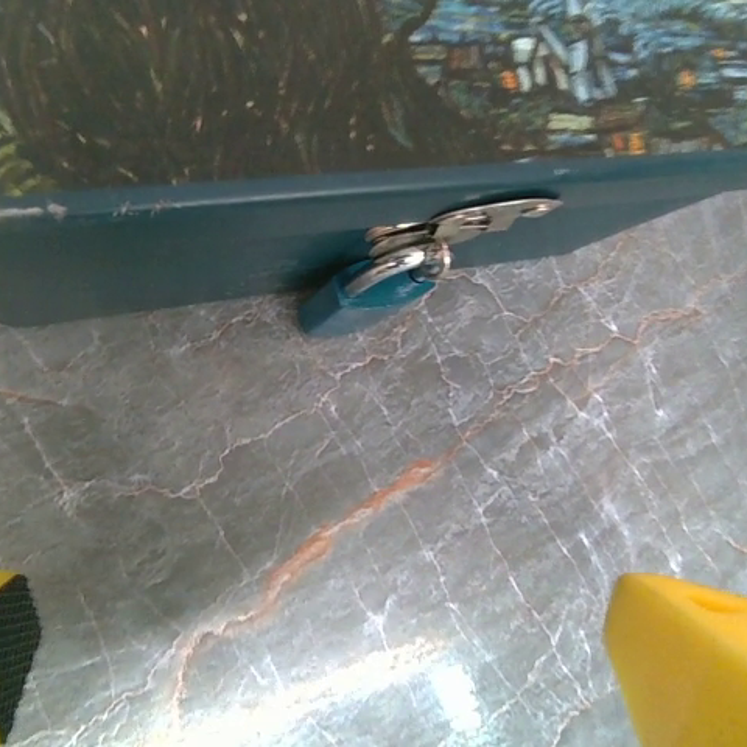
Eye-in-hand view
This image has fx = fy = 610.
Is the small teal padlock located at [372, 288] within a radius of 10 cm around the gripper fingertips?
yep
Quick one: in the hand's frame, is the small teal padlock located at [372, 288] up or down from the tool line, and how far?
3.3 cm up
